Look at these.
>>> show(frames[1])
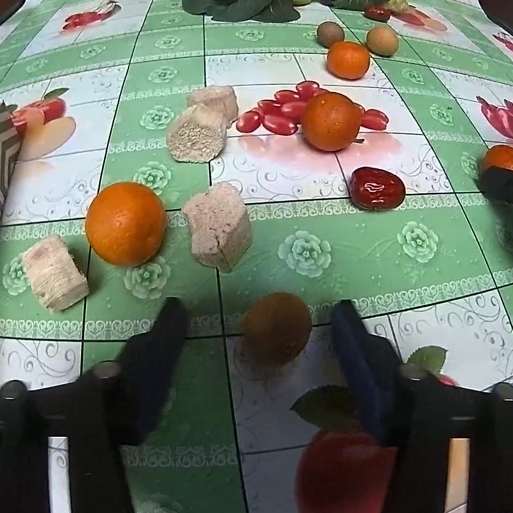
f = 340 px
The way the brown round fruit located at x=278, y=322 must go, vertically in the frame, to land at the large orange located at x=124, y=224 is up.
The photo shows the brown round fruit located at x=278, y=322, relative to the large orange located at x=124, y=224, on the right.
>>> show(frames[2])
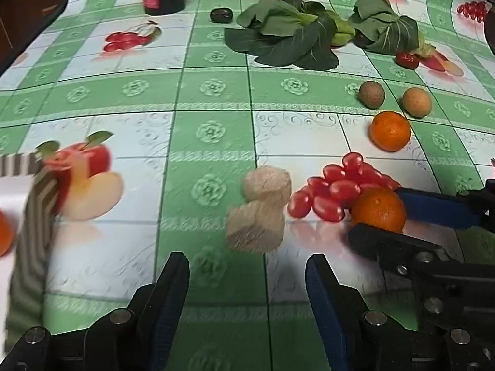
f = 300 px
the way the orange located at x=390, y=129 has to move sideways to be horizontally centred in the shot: left.
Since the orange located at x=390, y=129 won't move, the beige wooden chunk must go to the right in the image to meet it.
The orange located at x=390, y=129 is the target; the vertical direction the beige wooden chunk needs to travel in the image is up.
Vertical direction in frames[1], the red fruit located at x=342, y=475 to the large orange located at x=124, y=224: up.
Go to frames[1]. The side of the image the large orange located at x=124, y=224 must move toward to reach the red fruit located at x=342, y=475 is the right.
